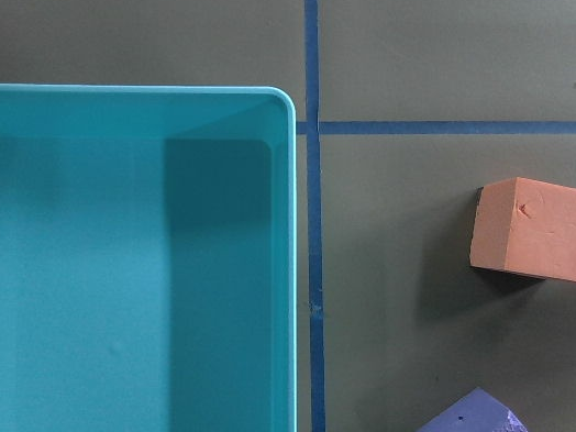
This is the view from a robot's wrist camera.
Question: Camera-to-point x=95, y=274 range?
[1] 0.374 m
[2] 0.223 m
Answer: [1] 0.374 m

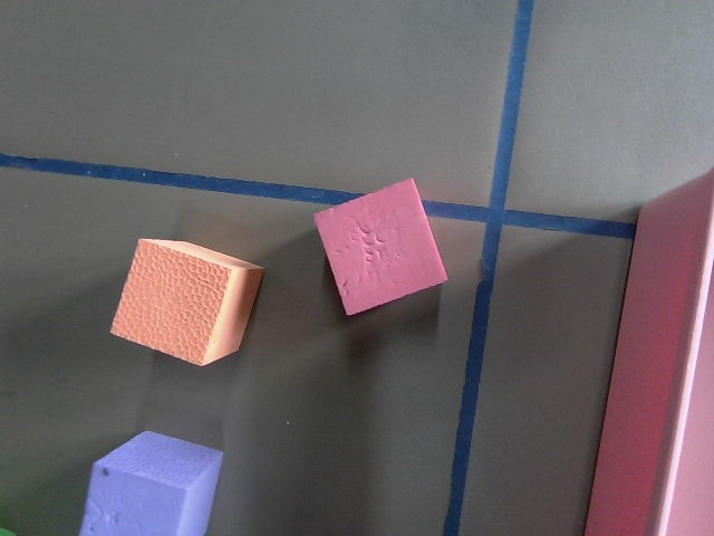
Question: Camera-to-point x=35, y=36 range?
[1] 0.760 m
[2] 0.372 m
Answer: [2] 0.372 m

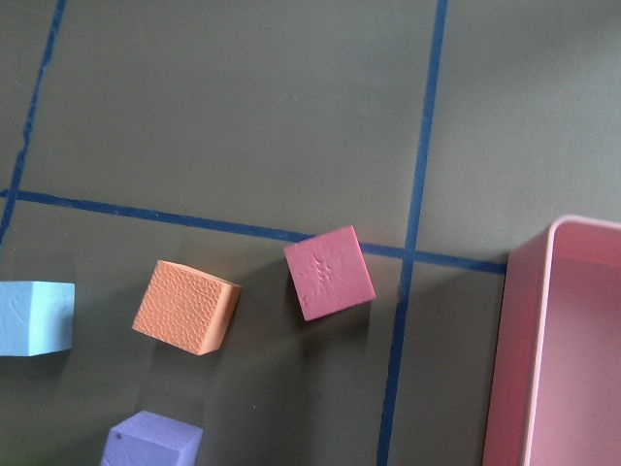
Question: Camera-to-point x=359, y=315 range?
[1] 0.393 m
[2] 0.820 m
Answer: [1] 0.393 m

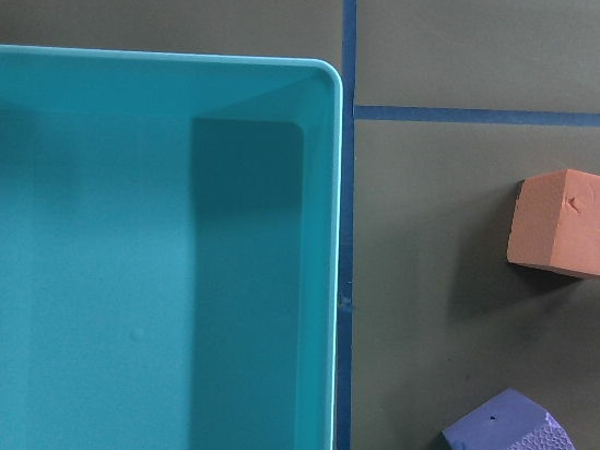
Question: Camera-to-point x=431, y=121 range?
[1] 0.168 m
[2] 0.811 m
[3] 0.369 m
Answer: [3] 0.369 m

